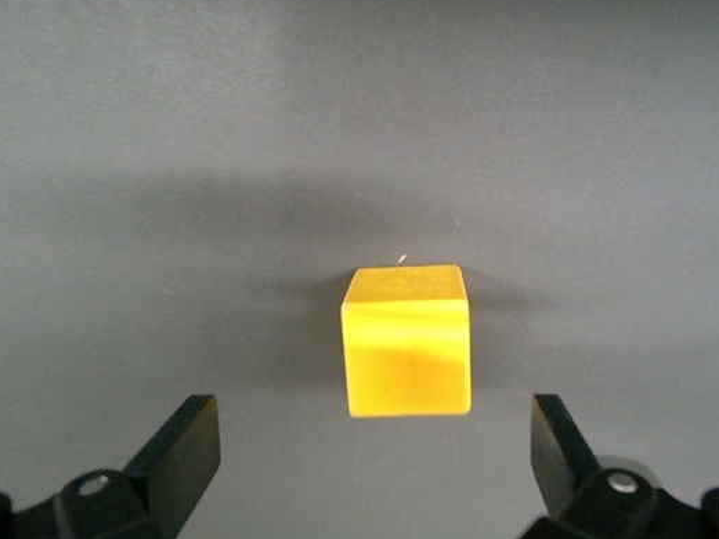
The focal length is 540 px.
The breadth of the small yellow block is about 49 mm.
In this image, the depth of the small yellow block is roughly 209 mm.
